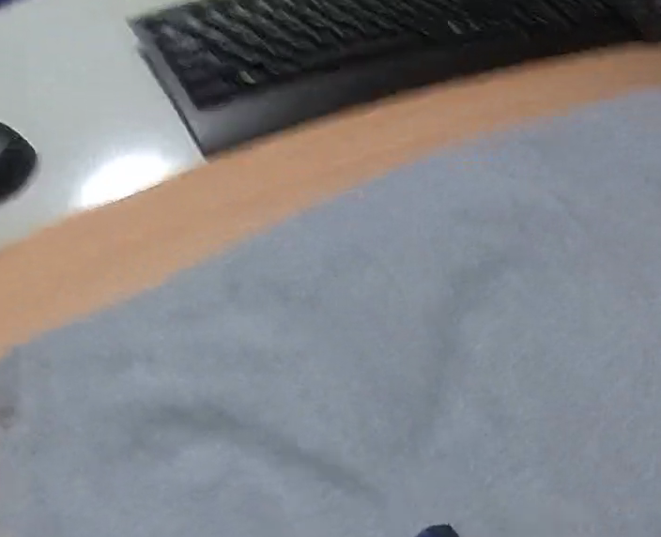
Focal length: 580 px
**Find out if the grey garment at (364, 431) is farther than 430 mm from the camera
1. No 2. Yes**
1

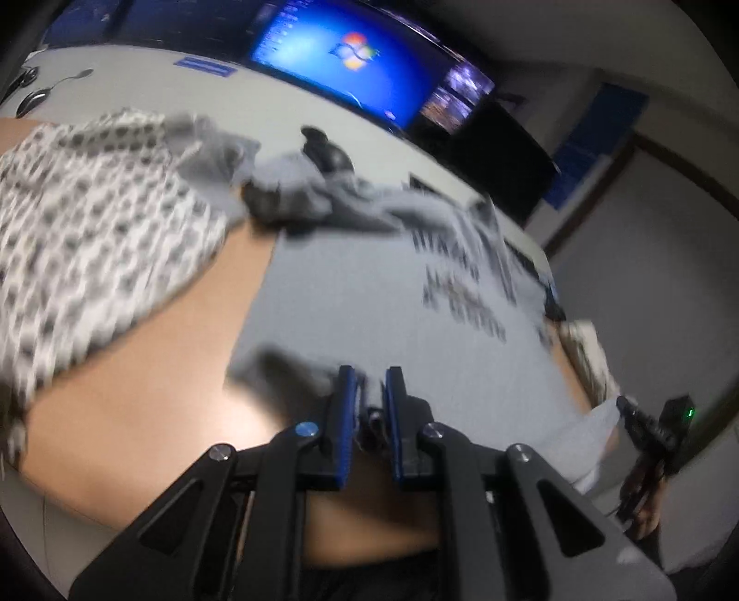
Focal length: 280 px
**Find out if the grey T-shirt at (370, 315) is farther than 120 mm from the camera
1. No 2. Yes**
2

